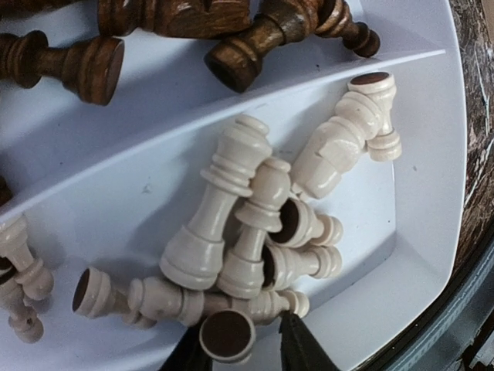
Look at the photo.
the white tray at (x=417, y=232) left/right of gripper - Right
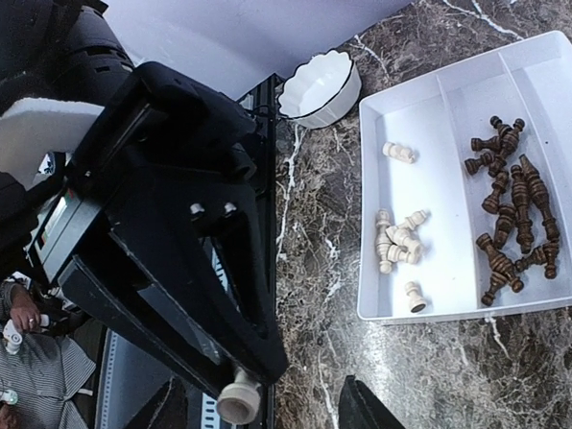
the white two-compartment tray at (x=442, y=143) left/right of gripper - Right
